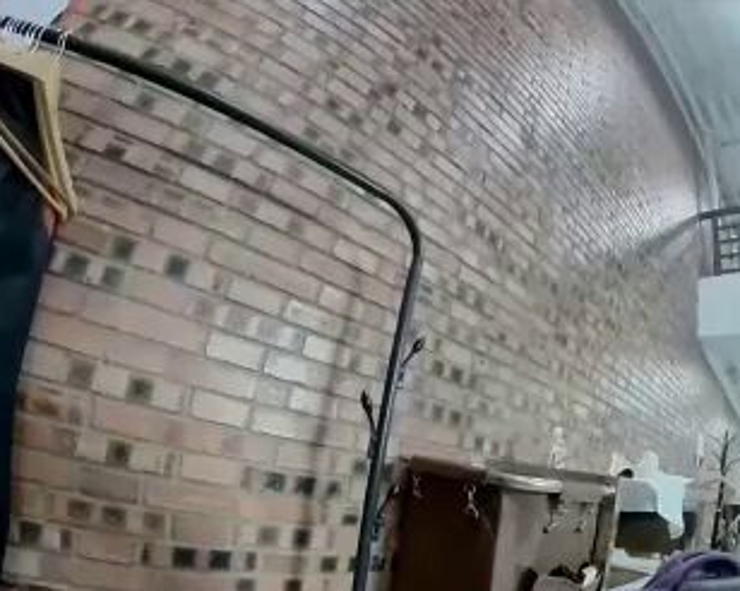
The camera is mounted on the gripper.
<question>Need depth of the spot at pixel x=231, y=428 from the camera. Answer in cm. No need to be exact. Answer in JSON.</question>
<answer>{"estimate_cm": 73}</answer>
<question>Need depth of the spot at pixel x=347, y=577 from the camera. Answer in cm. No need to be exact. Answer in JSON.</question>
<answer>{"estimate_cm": 73}</answer>
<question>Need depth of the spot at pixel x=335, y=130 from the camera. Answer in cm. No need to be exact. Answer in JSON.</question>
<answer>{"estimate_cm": 102}</answer>
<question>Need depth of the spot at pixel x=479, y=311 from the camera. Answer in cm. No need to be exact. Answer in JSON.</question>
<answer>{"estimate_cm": 113}</answer>
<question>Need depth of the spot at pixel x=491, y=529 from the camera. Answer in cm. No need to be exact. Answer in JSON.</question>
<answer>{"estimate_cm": 54}</answer>
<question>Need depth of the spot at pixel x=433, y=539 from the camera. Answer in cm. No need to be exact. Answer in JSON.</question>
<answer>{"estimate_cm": 67}</answer>
